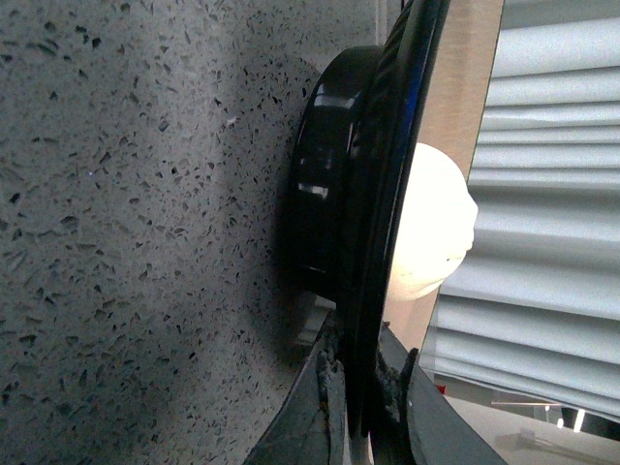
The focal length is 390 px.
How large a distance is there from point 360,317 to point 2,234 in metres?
0.065

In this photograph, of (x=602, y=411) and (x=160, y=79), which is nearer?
(x=160, y=79)

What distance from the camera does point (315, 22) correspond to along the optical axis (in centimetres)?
15.8

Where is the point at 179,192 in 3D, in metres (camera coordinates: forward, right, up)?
(0.100, -0.034, 0.012)

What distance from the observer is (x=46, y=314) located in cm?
7.3

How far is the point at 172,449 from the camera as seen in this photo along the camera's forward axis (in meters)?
0.106

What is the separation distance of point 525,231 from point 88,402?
602mm

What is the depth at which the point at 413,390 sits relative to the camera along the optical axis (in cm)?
6.9

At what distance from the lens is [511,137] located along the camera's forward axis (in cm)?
53.8

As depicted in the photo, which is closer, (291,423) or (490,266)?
(291,423)

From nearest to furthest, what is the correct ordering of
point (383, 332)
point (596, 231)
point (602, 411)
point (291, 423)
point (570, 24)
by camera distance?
point (291, 423)
point (383, 332)
point (570, 24)
point (596, 231)
point (602, 411)

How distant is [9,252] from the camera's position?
66 mm

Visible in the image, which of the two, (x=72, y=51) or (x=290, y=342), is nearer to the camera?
(x=72, y=51)

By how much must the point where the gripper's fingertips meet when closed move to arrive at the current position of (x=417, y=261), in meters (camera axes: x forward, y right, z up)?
(0.024, 0.026, 0.015)

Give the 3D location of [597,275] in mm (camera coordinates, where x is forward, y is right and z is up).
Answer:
(552, 414, -56)

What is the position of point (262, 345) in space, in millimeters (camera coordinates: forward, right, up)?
(143, -18, -40)

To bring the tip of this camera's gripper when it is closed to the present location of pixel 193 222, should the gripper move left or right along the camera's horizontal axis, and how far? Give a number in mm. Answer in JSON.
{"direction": "left", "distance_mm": 40}

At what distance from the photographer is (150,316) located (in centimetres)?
9.5

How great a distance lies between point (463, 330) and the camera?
66.2 cm

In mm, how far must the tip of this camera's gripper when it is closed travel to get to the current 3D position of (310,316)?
79

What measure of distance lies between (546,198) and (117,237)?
2.000 ft

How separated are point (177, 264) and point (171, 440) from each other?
4.9 cm

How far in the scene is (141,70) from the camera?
0.087 meters

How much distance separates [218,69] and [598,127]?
0.540 m

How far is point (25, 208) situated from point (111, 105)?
2.8 cm

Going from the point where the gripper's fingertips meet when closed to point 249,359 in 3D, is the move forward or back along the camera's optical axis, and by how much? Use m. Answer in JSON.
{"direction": "forward", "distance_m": 0.036}

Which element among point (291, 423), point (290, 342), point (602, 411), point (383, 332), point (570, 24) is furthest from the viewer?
point (602, 411)
